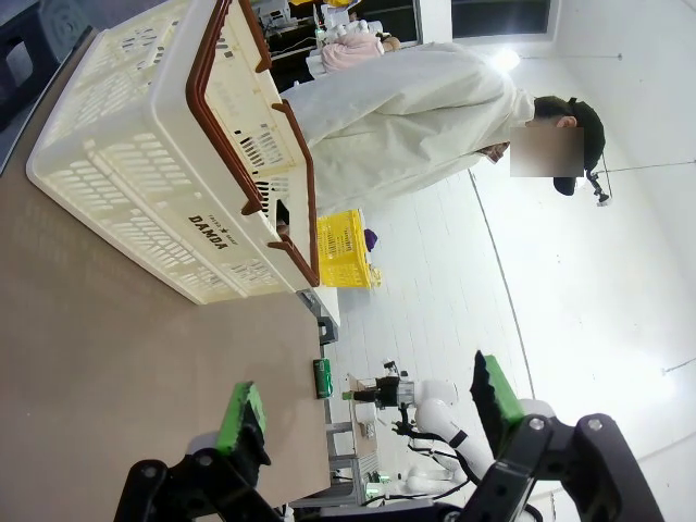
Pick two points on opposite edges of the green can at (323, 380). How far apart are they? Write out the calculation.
Actual span ~ 13.2 cm
Edges: (321, 359), (325, 398)
Span in pixels = sqrt((325 - 321)**2 + (398 - 359)**2) = 39 px
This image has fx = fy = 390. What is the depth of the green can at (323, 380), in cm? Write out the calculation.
Distance = focal length * actual span / span in pixels = 390 * 13.2 / 39 = 132.0 cm
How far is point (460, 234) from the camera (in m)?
4.352
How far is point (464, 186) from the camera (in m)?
4.533
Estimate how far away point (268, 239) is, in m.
0.443
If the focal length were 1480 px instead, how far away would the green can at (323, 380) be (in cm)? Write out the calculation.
Distance = focal length * actual span / span in pixels = 1480 * 13.2 / 39 = 500.9 cm
